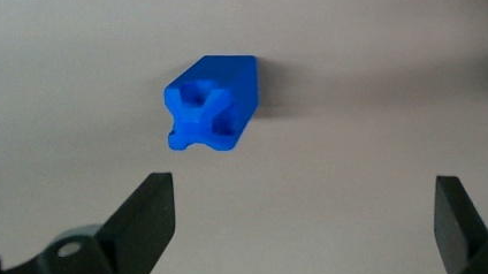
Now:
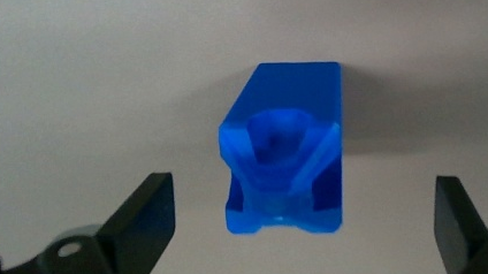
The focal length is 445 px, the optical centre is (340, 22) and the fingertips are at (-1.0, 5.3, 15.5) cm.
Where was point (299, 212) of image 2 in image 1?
[205, 134]
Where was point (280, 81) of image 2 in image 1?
[212, 66]
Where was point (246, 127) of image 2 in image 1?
[179, 88]
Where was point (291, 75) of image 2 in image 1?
[220, 63]
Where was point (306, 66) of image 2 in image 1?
[233, 57]
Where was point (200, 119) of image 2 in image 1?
[155, 96]
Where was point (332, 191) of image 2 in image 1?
[228, 126]
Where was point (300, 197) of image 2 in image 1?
[204, 126]
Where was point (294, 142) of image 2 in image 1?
[205, 98]
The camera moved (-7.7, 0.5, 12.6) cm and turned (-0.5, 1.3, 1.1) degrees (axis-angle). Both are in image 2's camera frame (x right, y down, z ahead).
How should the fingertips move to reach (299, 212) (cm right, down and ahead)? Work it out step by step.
Same point in image 1: (205, 134)
Lens distortion: small
Without the rotation = (205, 134) rotated by (0.5, -1.3, -1.1) degrees = (196, 133)
Shift in x = 196 - 299 = -103 px
Pixels from centre = 196 - 340 = -144 px
Depth = (focal length * move right - pixels from centre * move ahead) / shift = (445 * (-7.7) - (-144) * 12.6) / (-103) = (-3426.5 - (-1814.4)) / (-103) = -1612.1 / (-103) = 15.7 cm
Right of the camera = (x - centre x) * depth / focal length = (299 - 340) * 15.7 / 445 = -1.4 cm
Down from the camera = (y - centre y) * depth / focal length = (212 - 22) * 15.7 / 445 = 6.7 cm
From the fingertips = (right, down, depth) - fingertips = (-1.4, 6.7, 15.7) - (-1.0, 5.3, 15.5) = (-0.4, 1.4, 0.2) cm
Would closing now pinch that exact spot? maybe
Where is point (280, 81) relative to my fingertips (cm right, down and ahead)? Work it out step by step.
Same point in image 1: (212, 66)
Lens distortion: small
Without the rotation = (212, 66) rotated by (0.5, -1.3, -1.1) degrees = (202, 65)
Shift in x = 202 - 280 = -78 px
Pixels from centre = 202 - 340 = -138 px
Depth = (focal length * move right - pixels from centre * move ahead) / shift = (445 * (-7.7) - (-138) * 12.6) / (-78) = (-3426.5 - (-1738.8)) / (-78) = -1687.7 / (-78) = 21.6 cm
Right of the camera = (x - centre x) * depth / focal length = (280 - 340) * 21.6 / 445 = -2.9 cm
Down from the camera = (y - centre y) * depth / focal length = (81 - 22) * 21.6 / 445 = 2.9 cm
From the fingertips = (right, down, depth) - fingertips = (-2.9, 2.9, 21.6) - (-1.0, 5.3, 15.5) = (-1.9, -2.4, 6.1) cm
Would closing now pinch that exact spot? no
